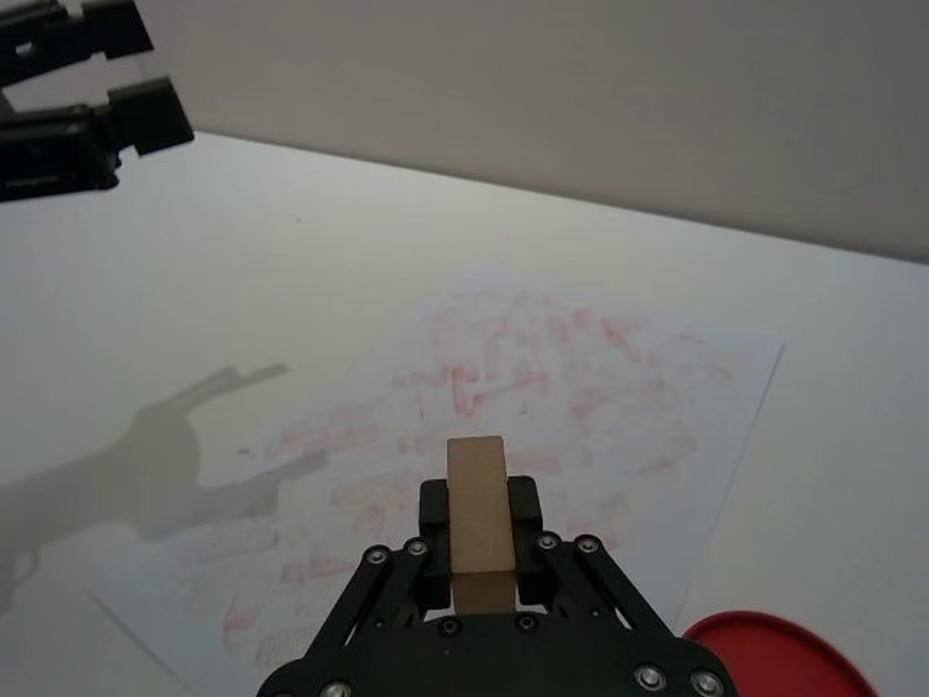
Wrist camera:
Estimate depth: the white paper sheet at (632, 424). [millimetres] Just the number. 284
